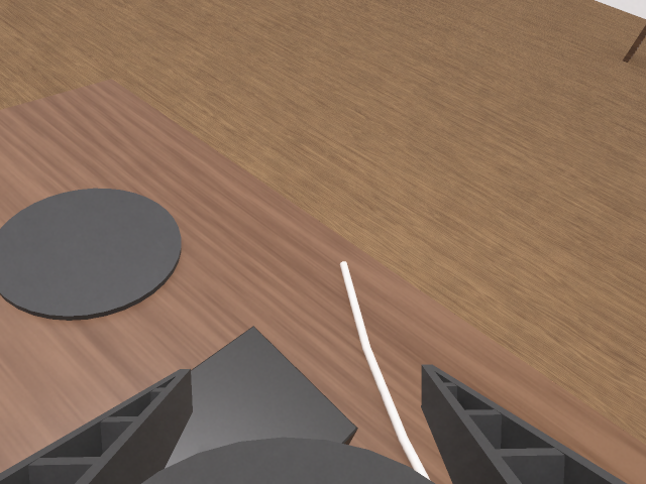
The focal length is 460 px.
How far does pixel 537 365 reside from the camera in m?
1.039

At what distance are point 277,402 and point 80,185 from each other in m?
0.214

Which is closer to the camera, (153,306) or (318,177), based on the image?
(153,306)

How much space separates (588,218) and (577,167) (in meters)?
0.309

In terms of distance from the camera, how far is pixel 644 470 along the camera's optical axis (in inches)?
9.55

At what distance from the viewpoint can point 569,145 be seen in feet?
5.984

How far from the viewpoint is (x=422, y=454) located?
22.7 cm

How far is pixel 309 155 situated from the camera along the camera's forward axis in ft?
4.767

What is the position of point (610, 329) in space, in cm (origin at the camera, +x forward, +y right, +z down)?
(115.9, 72.5, 22.0)

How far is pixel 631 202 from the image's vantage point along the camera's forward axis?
1.608 meters

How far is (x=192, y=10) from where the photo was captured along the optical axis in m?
2.086

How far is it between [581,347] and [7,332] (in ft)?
3.889

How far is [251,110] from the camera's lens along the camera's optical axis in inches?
62.22

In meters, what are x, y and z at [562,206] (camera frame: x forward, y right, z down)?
(1.512, 0.789, -0.118)

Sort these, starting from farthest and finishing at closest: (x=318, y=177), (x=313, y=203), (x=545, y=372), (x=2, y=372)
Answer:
(x=318, y=177), (x=313, y=203), (x=545, y=372), (x=2, y=372)

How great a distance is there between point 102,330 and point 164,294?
3.7cm

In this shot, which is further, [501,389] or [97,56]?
[97,56]
